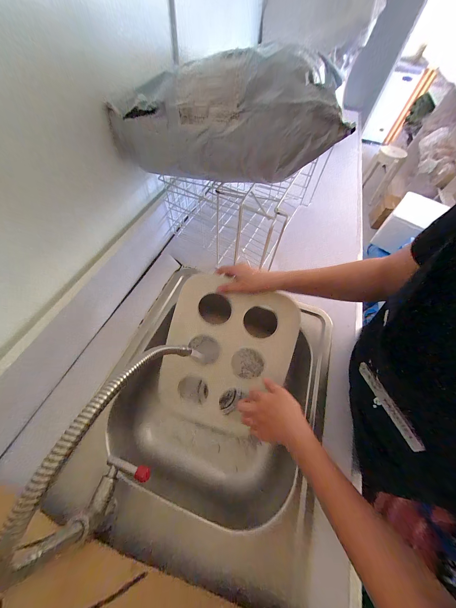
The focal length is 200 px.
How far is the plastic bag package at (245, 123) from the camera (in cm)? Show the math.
Endpoints: (118, 153), (341, 83)
True size ≈ 37.5 cm
Apparent size = sqrt((341 - 118)^2 + (153 - 83)^2) = 234 px
Depth = focal length * true size / apparent size = 200 * 37.5 / 234 = 32.1 cm
